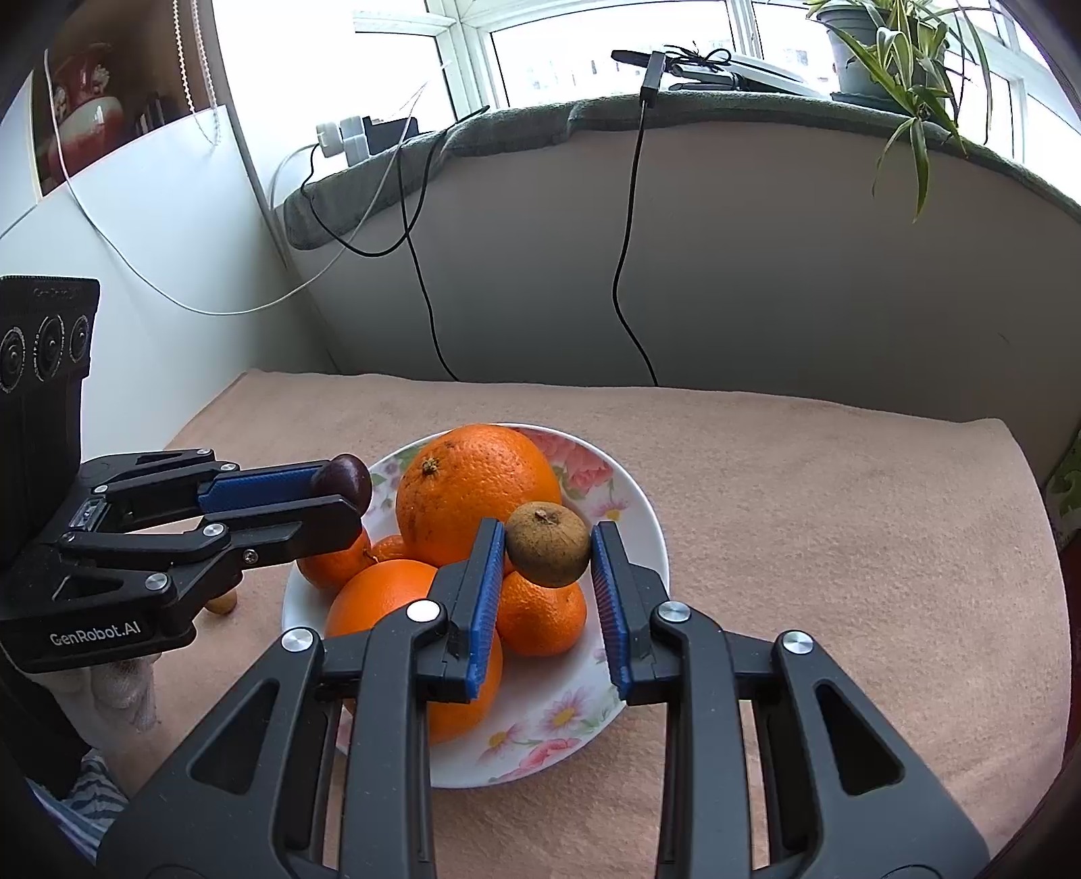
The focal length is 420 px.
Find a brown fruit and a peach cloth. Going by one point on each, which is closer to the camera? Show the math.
Brown fruit: pixel (546, 535), depth ≈ 11.3 cm
Peach cloth: pixel (752, 471), depth ≈ 20.3 cm
Comparison: 11.3 < 20.3
Closer: brown fruit
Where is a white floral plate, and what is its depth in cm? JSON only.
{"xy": [549, 706], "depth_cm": 12.4}
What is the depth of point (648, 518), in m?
0.162
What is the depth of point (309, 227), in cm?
43.8
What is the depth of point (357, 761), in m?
0.040
